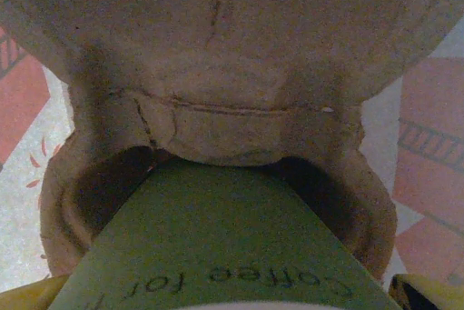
Operator: In a depth visualization where nearer surfaces are drawn brighter, which would appear brighter, the brown cardboard carrier at (x=219, y=75) or the coffee cup at (x=219, y=276)?
Robot: the coffee cup
Operator: If the rule is 'grab the coffee cup at (x=219, y=276) unless it is farther from the camera than the brown cardboard carrier at (x=219, y=75)', should the coffee cup at (x=219, y=276) be grabbed?
Robot: yes
